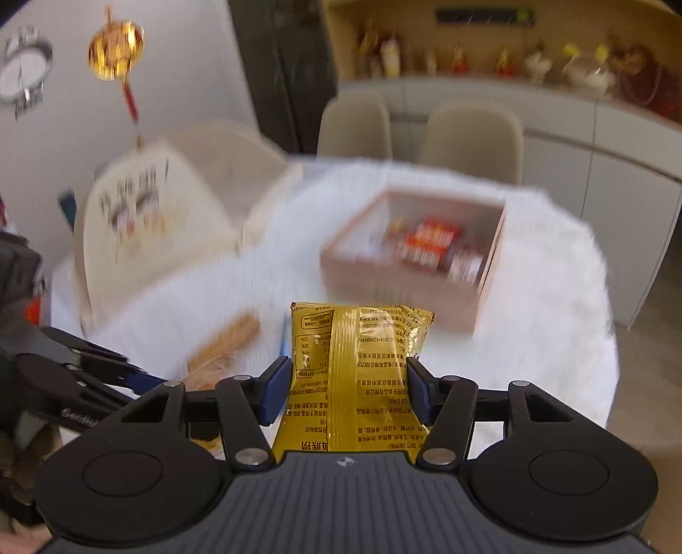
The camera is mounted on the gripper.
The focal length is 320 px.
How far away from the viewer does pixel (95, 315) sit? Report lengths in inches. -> 19.7 inches.
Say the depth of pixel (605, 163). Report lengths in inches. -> 32.1 inches.
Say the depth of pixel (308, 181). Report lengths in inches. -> 30.8 inches.
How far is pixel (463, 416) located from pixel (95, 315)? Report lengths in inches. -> 27.2 inches.
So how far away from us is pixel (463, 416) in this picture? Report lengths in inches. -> 2.8 inches.
